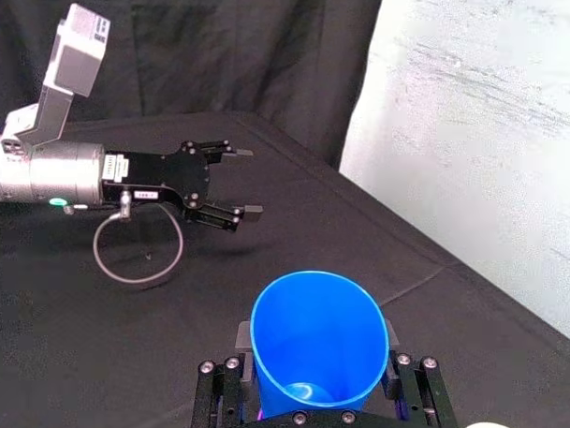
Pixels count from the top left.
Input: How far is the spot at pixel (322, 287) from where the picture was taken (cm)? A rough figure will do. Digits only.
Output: 17
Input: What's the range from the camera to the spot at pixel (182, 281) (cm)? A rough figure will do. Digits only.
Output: 39
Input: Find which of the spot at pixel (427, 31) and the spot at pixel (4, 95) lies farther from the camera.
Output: spot at pixel (427, 31)
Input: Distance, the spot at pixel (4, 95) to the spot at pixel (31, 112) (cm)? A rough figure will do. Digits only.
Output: 48
